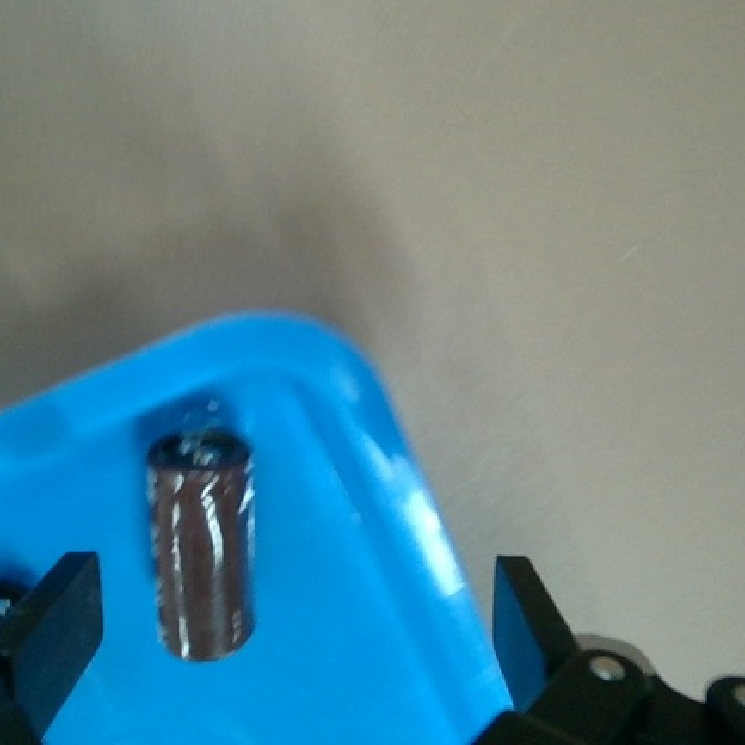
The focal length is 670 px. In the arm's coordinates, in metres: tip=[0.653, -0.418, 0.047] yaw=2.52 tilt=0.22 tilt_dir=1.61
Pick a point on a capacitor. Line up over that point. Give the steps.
Capacitor: pixel (200, 546)
Where the gripper would land: (285, 498)
Error right in the picture ≈ -0.023 m
Error up in the picture ≈ 0.008 m (measured in the arm's xy plane; from this camera angle, the point appears below the landing spot)
Picture right, in the arm's axes = (cos(yaw), sin(yaw)) = (cos(2.52), sin(2.52)) = (-0.813, 0.582)
Picture up, in the arm's axes = (-sin(yaw), cos(yaw)) = (-0.582, -0.813)
Move = error right × picture right + error up × picture up = -0.023 × (-0.813, 0.582) + 0.008 × (-0.582, -0.813) = (0.014, -0.020) m
Target = tip + move = (0.653, -0.418) + (0.014, -0.020) = (0.667, -0.438) m
Length of the move = √(0.014² + (-0.020)²) = 0.024 m
Lined up before moving (within 0.02 m)? 0.024 ≥ 0.02, so no
